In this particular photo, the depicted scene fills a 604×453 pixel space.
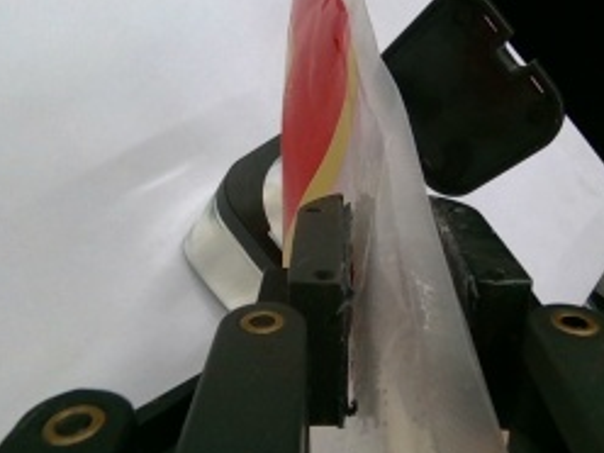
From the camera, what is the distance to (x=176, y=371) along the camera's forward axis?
26.1 cm

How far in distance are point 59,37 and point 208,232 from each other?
147 mm

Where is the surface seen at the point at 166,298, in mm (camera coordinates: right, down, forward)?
(-68, 36, 270)

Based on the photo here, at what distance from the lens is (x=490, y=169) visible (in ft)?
0.72

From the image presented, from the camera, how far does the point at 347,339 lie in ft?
0.29

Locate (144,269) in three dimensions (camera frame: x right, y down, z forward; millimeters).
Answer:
(-79, 22, 271)

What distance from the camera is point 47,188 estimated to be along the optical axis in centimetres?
26.4

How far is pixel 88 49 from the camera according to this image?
297mm

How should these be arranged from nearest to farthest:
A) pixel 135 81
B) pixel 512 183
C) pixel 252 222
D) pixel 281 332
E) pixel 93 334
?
pixel 281 332
pixel 252 222
pixel 93 334
pixel 135 81
pixel 512 183

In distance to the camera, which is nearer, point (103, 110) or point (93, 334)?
point (93, 334)

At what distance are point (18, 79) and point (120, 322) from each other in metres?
0.14

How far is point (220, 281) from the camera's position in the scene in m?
0.26

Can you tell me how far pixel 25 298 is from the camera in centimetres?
24.5

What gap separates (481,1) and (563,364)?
169 millimetres

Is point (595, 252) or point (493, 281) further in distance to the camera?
point (595, 252)

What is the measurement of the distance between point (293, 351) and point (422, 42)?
0.583 feet

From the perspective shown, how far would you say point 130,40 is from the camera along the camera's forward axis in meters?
0.31
